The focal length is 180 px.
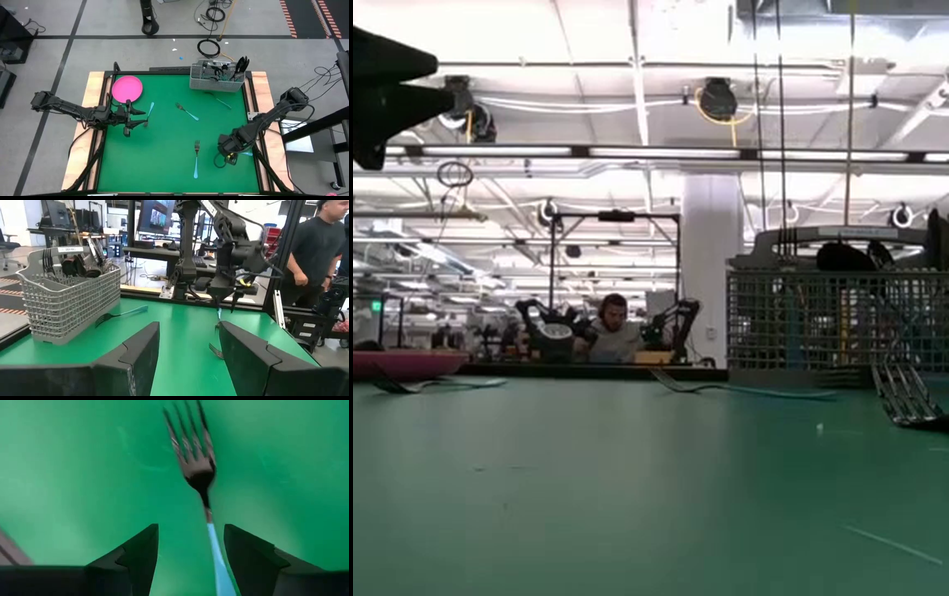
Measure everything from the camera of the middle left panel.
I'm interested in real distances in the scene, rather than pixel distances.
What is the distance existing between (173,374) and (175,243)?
1.185 meters

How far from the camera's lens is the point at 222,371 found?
1.242ft

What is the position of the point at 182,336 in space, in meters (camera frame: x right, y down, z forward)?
(0.018, 0.103, 0.497)

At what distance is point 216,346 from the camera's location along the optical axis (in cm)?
46.3

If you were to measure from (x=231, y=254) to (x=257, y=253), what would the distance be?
2.50 inches

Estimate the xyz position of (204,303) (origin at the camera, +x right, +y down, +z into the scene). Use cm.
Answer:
(11.4, 1.4, 71.7)

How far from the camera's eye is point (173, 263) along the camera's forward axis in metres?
1.216

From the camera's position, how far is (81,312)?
1.484ft

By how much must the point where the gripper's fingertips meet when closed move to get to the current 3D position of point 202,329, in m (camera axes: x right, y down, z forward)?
(0.072, 0.072, 0.434)

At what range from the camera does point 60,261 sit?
1.548 feet

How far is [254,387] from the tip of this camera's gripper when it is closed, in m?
0.048

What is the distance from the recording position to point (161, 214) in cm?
141.1

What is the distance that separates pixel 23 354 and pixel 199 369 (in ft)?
1.233

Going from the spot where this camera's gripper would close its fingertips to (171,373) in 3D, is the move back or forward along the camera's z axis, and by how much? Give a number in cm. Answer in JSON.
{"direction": "forward", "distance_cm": 25.0}

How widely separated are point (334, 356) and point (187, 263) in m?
2.208

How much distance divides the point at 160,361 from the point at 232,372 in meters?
0.325

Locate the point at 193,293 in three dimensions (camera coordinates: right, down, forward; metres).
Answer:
(0.073, -0.025, 0.744)

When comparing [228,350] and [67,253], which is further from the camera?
[67,253]

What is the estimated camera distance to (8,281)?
3.083 meters

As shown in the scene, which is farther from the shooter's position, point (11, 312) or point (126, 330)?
point (11, 312)

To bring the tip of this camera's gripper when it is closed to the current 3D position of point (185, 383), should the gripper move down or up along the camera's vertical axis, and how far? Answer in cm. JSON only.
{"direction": "down", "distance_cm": 14.3}

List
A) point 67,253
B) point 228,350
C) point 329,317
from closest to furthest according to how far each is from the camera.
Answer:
point 228,350 → point 67,253 → point 329,317

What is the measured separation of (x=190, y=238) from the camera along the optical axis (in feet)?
2.147

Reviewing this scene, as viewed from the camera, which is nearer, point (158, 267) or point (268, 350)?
point (268, 350)

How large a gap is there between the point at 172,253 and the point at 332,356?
2068 millimetres

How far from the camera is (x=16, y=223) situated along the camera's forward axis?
4.194m

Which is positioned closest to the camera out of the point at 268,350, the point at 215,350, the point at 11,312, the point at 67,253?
the point at 268,350
